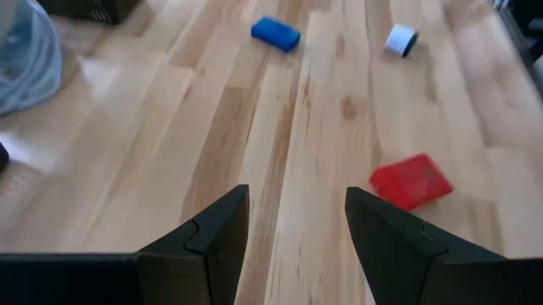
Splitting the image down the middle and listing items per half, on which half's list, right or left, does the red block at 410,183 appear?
right
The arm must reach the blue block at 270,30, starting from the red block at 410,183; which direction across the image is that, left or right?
left
